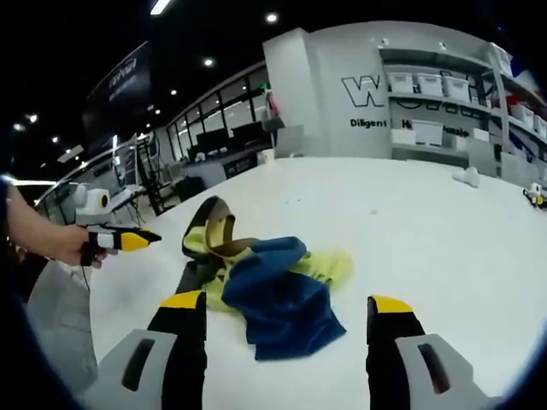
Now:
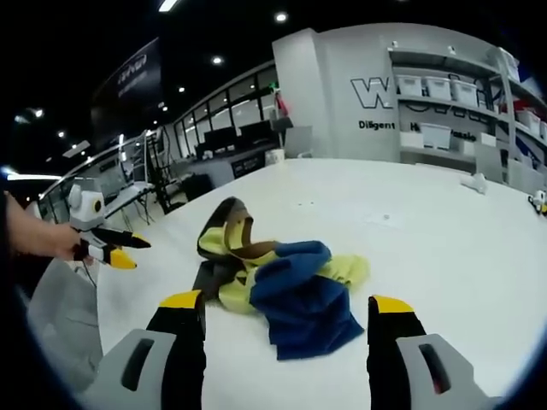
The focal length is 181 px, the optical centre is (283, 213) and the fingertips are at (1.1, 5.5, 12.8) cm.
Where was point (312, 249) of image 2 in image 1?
[287, 245]
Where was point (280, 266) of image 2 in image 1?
[253, 262]
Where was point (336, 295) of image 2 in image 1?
[313, 292]
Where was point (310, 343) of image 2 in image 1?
[287, 343]
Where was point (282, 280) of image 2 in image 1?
[254, 277]
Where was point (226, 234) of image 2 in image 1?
[207, 233]
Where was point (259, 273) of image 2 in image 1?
[233, 271]
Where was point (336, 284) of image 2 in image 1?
[315, 281]
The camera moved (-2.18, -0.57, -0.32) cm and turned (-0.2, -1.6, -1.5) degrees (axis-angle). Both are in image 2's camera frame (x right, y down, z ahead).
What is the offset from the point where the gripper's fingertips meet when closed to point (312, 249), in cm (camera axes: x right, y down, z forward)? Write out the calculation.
In image 1: (287, 245)
Lens distortion: small
With the camera's turn undone = (287, 245) rotated by (0.2, 1.6, 1.5) degrees = (291, 245)
Parallax in x = 291 - 312 = -21 px
Pixels from centre = 291 - 283 = 8 px
Depth = (focal length × move right - pixels from centre × move ahead) / parallax = (181 × (-2.18) - 8 × (-0.32)) / (-21) = (-394.58 - (-2.56)) / (-21) = -392.02 / (-21) = 18.7 cm
Right of the camera = (x - centre x) × depth / focal length = (312 - 283) × 18.7 / 181 = 3.0 cm
Down from the camera = (y - centre y) × depth / focal length = (249 - 213) × 18.7 / 181 = 3.7 cm
Offset = (right, down, depth) - fingertips = (3.0, 3.7, 18.7) - (1.1, 5.5, 12.8) = (1.9, -1.8, 5.9) cm
Between the fingers? no
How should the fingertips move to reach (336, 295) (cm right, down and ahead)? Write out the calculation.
In image 1: (313, 292)
Lens distortion: too large to triangulate
Depth by eye ≈ 16.9 cm
Right of the camera ≈ 5.5 cm
Down from the camera ≈ 8.4 cm
Offset = (right, down, depth) - fingertips = (5.5, 8.4, 16.9) - (1.1, 5.5, 12.8) = (4.4, 2.9, 4.1) cm
Between the fingers? no
